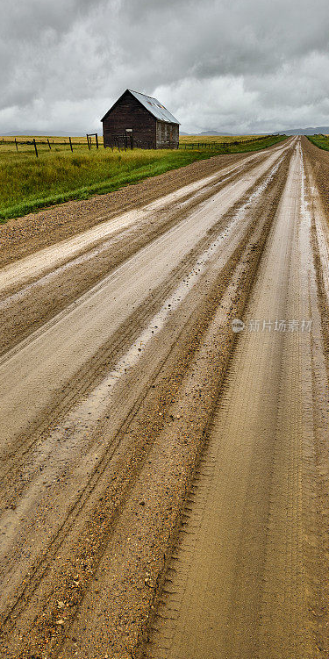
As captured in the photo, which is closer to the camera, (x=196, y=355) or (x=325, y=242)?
(x=196, y=355)

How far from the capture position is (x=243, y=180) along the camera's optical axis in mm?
14159

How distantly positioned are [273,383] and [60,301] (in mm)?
3230

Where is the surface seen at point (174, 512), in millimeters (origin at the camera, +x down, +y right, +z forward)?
(1237, 65, 2364)

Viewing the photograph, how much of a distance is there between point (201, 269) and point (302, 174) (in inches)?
500

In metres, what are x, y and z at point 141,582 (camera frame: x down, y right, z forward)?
(1.45, -0.13, 2.01)

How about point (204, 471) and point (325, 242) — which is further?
point (325, 242)

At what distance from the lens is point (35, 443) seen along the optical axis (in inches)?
114

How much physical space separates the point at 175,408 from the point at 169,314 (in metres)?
1.79

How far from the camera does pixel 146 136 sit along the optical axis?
38.6 metres

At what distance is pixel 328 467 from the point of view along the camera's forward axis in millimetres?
2655

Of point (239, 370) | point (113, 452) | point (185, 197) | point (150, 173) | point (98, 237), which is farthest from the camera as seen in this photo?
point (150, 173)

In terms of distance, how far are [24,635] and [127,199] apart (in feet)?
37.4

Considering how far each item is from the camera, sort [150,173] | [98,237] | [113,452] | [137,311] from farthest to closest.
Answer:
1. [150,173]
2. [98,237]
3. [137,311]
4. [113,452]

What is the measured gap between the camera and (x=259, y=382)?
3.51 m

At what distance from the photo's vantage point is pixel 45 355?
3.95 metres

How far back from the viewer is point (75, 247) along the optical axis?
7324mm

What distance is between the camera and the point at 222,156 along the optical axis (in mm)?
25652

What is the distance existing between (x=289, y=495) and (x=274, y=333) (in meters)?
2.18

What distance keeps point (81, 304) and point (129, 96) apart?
41071mm

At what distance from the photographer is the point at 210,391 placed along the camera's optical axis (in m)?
3.38

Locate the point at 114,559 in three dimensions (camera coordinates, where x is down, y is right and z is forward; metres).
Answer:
(1.39, -0.30, 2.12)

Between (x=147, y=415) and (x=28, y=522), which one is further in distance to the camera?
(x=147, y=415)
